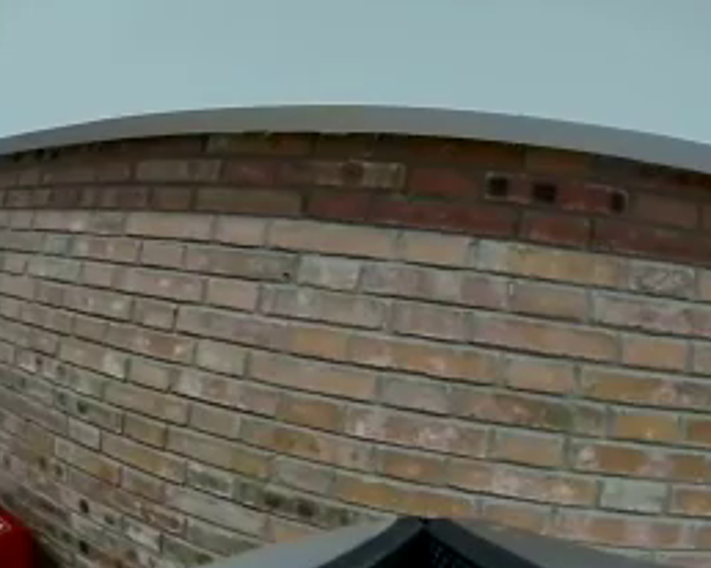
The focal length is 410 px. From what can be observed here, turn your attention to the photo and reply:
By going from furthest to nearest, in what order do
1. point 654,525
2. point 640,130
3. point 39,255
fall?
1. point 39,255
2. point 654,525
3. point 640,130

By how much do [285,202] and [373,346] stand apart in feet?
0.982

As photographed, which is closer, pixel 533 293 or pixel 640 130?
pixel 640 130

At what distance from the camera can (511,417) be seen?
58.4 centimetres

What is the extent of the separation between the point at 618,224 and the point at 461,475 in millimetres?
470

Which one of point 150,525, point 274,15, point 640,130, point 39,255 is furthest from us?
point 39,255

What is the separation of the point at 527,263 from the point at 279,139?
0.493 m

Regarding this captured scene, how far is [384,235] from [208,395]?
0.433 metres

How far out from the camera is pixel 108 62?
0.742 metres

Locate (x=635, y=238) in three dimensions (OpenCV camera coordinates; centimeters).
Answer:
(43.2, -7.9, 56.2)

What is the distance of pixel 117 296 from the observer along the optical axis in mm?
839

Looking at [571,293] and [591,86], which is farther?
[571,293]

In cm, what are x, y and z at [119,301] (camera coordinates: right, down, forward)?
(-49.7, 3.1, 83.5)

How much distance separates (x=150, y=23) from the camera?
72.2cm

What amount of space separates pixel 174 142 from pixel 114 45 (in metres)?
0.236

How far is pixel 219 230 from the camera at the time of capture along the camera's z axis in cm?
77.7

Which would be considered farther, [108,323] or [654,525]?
[108,323]

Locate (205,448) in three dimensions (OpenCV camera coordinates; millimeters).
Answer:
(-287, 302, 734)

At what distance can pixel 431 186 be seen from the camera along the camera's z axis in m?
0.668

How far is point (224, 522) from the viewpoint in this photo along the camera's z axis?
0.707m

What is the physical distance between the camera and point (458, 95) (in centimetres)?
52.6

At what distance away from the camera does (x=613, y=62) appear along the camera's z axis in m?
0.471

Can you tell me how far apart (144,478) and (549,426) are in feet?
2.580
